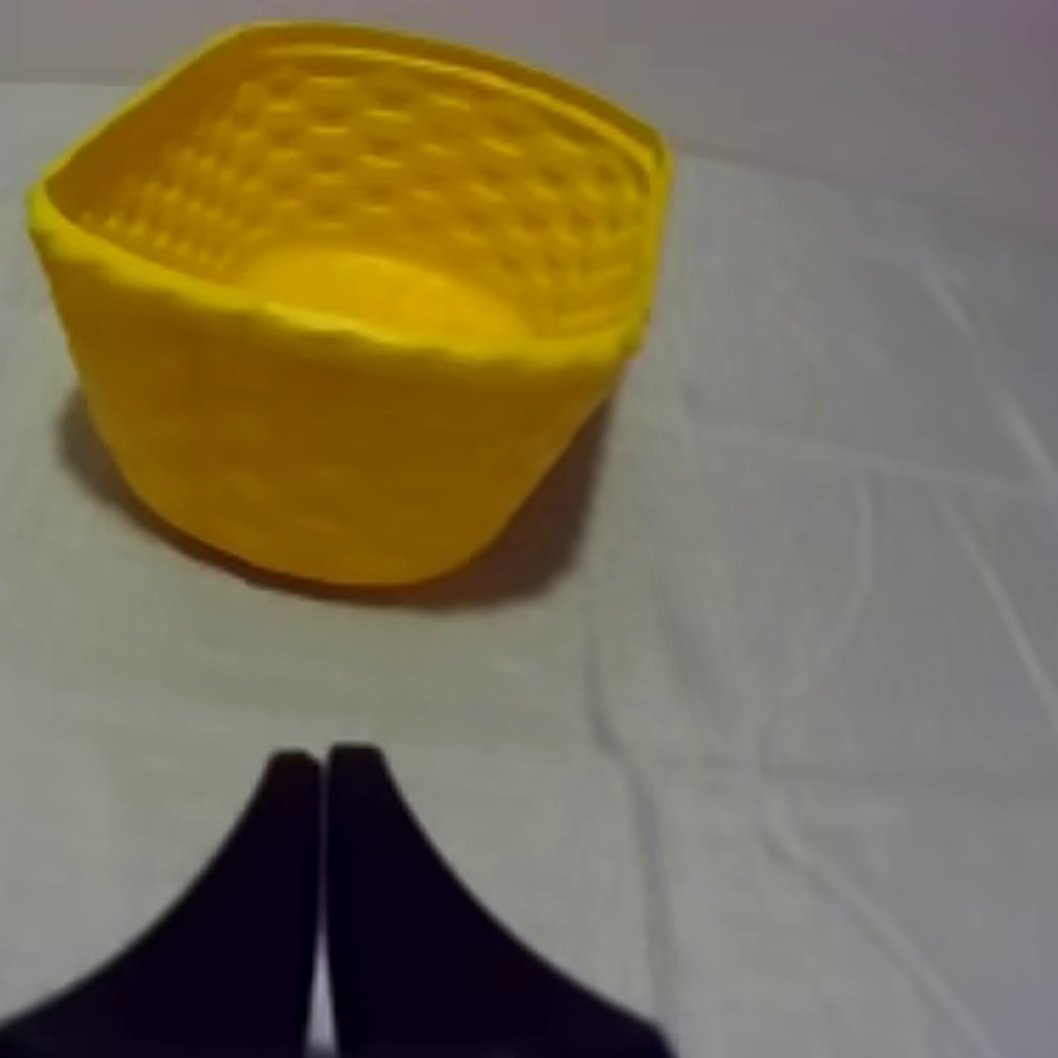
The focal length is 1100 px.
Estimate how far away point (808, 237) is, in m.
0.56
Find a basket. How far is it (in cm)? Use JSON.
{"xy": [350, 220], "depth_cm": 46.0}
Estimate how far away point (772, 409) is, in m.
0.44
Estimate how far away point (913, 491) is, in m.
0.42
